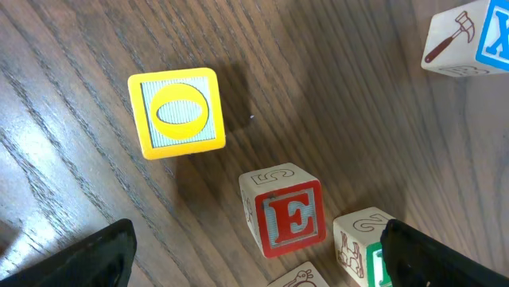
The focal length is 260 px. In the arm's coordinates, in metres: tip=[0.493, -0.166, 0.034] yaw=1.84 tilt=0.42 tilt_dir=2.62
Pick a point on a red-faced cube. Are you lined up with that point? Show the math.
Red-faced cube: pixel (280, 190)
Going straight down, the gripper lands at: (231, 197)
Gap right in the picture ~ 0.014 m
Gap up in the picture ~ 0.013 m
Picture right, in the arm's axes = (cos(yaw), sin(yaw)) = (cos(1.84), sin(1.84)) = (-0.266, 0.964)
Picture up, in the arm's axes = (-sin(yaw), cos(yaw)) = (-0.964, -0.266)
Move = gap right * picture right + gap up * picture up = 0.014 * (-0.266, 0.964) + 0.013 * (-0.964, -0.266) = (-0.016, 0.010) m
New position = tip + move = (0.493, -0.166) + (-0.016, 0.010) = (0.477, -0.156) m
Length of the move = sqrt((-0.016)**2 + 0.010**2) = 0.019 m
Lined up (within 0.02 m)? 0.019 < 0.02, so yes
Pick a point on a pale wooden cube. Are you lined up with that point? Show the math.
Pale wooden cube: pixel (359, 226)
Going straight down, the gripper lands at: (231, 197)
Gap right in the picture ~ 0.067 m
Gap up in the picture ~ -0.017 m
Picture right, in the arm's axes = (cos(yaw), sin(yaw)) = (cos(1.84), sin(1.84)) = (-0.266, 0.964)
Picture up, in the arm's axes = (-sin(yaw), cos(yaw)) = (-0.964, -0.266)
Move = gap right * picture right + gap up * picture up = 0.067 * (-0.266, 0.964) + (-0.017) * (-0.964, -0.266) = (-0.001, 0.069) m
New position = tip + move = (0.493, -0.166) + (-0.001, 0.069) = (0.492, -0.097) m
Length of the move = sqrt((-0.001)**2 + 0.069**2) = 0.069 m
Lined up (within 0.02 m)? 0.069 >= 0.02, so no
